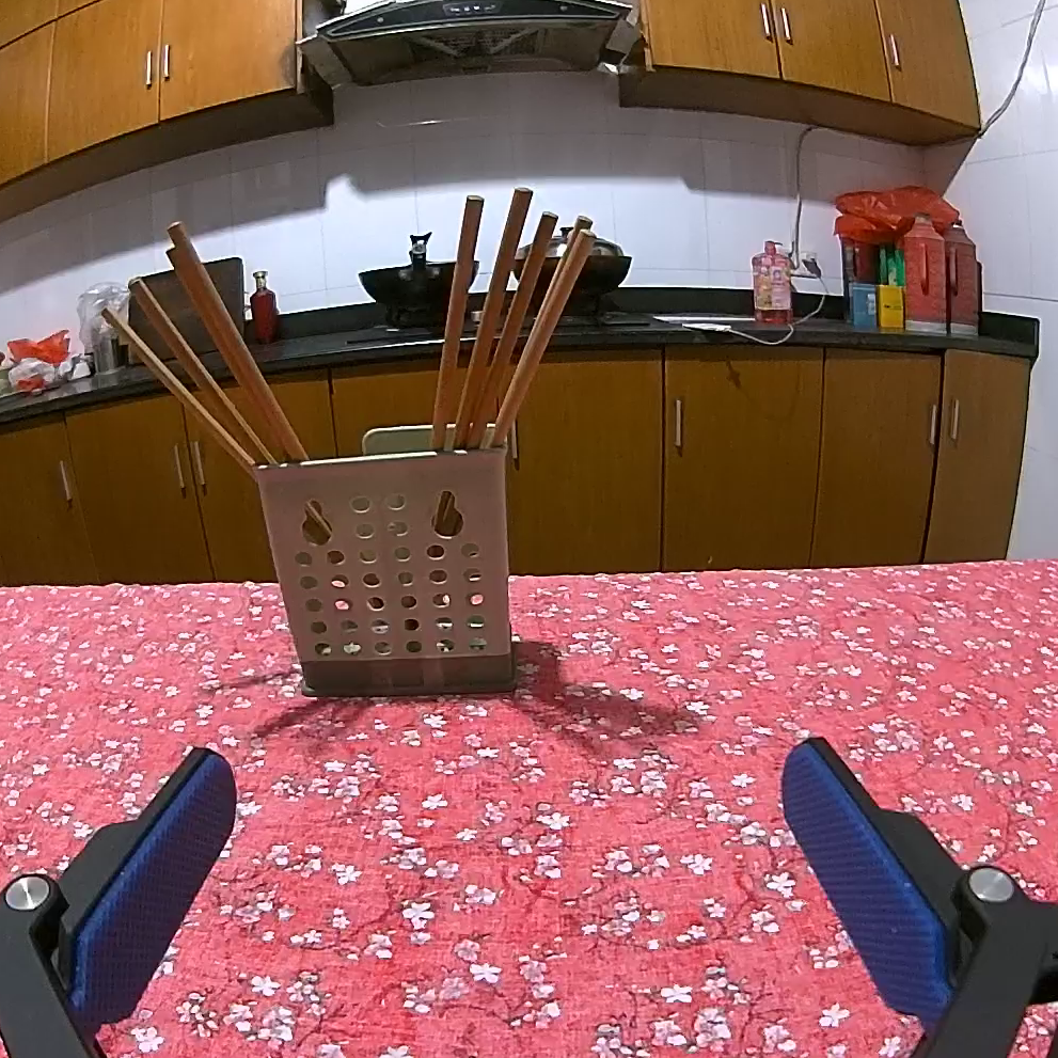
Which side of the photo is the chopstick seen at (x=182, y=254) on, right or left?
1) right 2) left
-> 2
Would tapping the chopstick seen at (x=182, y=254) from the right move it closer to the middle of the image?
1) no 2) yes
-> 1
